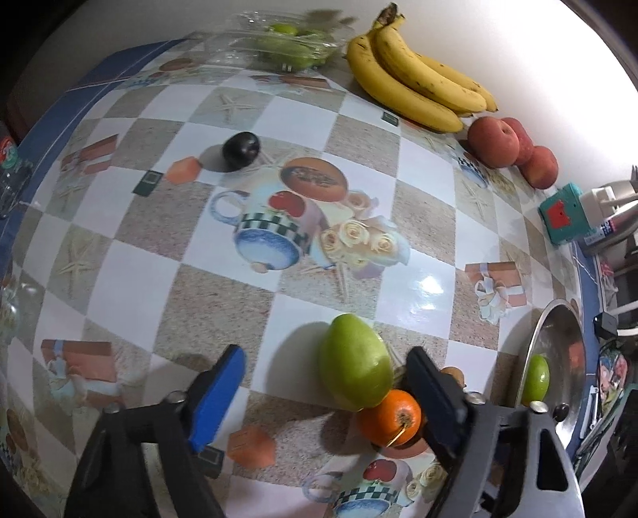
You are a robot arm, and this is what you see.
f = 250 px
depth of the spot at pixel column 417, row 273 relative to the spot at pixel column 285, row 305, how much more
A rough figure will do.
approximately 3 centimeters
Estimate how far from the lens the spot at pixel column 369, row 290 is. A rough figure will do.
approximately 17 centimeters
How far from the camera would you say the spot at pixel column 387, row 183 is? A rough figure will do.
approximately 19 centimeters
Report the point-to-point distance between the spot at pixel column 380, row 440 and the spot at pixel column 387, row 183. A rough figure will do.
approximately 19 centimeters
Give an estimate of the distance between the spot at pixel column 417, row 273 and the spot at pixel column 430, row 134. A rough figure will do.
approximately 18 centimeters
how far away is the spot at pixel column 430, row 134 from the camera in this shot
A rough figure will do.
approximately 23 centimeters
